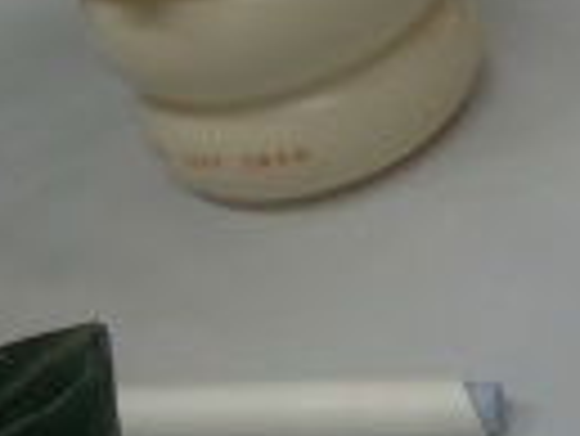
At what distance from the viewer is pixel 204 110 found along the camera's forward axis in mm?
263

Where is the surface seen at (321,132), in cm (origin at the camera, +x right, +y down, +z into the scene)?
(0.9, -2.1, 25.6)

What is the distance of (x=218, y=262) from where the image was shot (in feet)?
0.90

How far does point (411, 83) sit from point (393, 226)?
0.124 feet

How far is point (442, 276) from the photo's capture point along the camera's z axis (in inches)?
9.26

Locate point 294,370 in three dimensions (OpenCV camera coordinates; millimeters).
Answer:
(2, 36, 229)

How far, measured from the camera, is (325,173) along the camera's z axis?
0.859 feet

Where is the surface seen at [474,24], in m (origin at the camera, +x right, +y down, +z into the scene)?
(0.053, -0.055, 0.277)

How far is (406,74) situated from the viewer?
0.26 m

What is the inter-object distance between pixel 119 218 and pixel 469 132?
0.11 meters

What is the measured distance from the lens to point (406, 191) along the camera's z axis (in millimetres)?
267

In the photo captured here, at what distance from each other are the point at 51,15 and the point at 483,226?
0.27 meters

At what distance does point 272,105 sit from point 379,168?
34mm

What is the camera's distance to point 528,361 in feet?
0.67

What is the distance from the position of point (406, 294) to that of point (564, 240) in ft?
0.13

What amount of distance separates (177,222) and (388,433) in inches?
4.70

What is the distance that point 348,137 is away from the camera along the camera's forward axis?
0.843ft

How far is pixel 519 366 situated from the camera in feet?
0.67
